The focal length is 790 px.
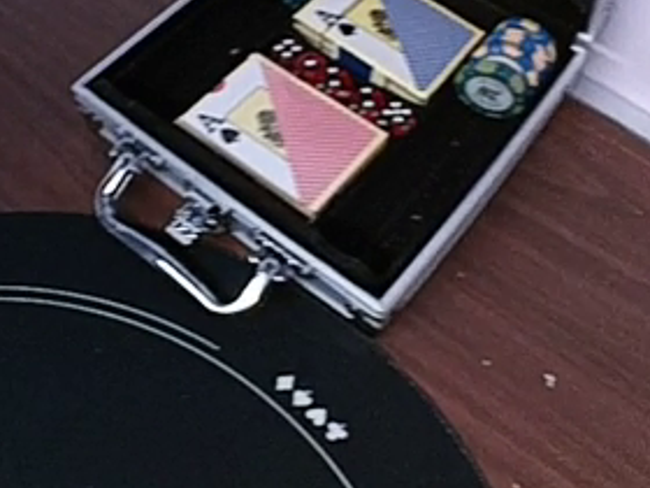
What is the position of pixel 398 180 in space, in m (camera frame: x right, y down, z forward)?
(0.037, -0.031, 0.393)

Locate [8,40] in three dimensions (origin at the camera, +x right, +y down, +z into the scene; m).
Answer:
(-0.200, -0.129, 0.461)

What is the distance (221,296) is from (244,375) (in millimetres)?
42

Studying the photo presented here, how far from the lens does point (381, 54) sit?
42.6cm

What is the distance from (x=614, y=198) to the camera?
1.367 feet

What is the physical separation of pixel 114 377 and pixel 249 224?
0.312 feet

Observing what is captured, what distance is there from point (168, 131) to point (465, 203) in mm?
150

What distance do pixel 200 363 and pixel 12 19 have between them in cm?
27.1

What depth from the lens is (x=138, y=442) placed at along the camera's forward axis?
0.338 m

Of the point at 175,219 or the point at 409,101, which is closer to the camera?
the point at 175,219

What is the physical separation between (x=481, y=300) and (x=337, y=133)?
0.111 meters

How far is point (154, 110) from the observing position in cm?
40.6

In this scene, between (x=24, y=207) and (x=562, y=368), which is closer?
(x=562, y=368)

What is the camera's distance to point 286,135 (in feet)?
1.304

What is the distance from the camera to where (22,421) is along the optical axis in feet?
1.111

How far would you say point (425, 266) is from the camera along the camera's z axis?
360 mm

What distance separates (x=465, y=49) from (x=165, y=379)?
0.790 ft

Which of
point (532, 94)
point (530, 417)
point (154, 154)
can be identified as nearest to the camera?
point (530, 417)

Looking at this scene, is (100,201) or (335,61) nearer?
(100,201)

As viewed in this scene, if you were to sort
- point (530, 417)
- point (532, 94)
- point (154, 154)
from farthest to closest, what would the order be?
point (532, 94), point (154, 154), point (530, 417)

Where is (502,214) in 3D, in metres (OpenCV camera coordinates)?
(0.094, -0.014, 0.409)

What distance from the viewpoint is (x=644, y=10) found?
1.323ft

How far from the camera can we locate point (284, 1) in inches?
17.45
